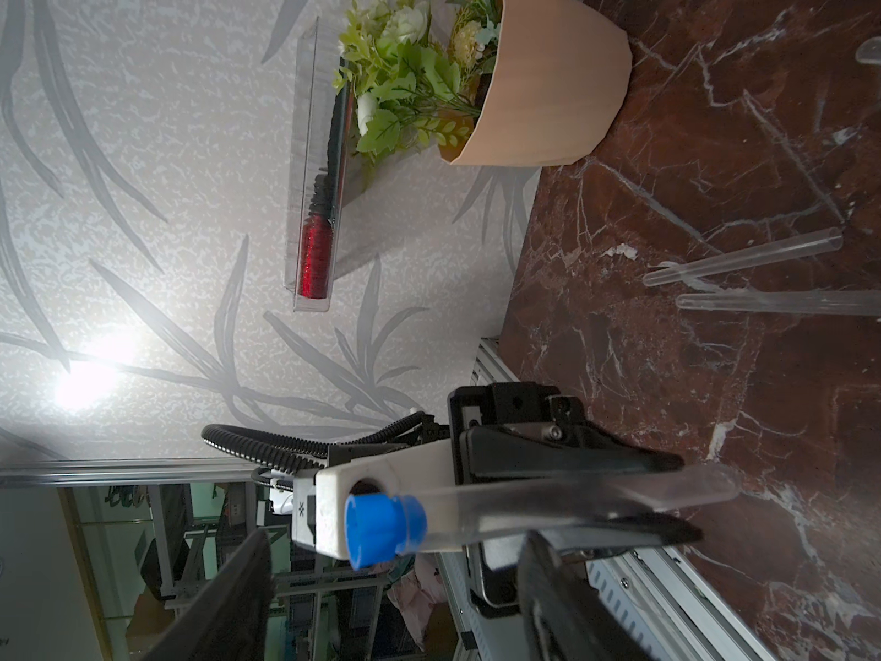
The axial distance from the jaws to the bare tube near (820,242) is 8 in.
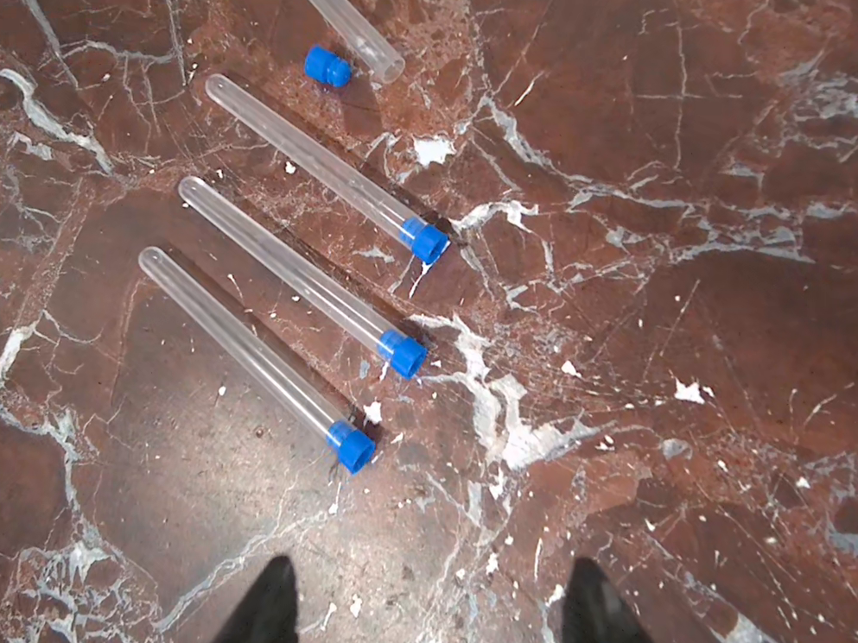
The axial distance from the jaws to the test tube near (257,359) is 7 in.
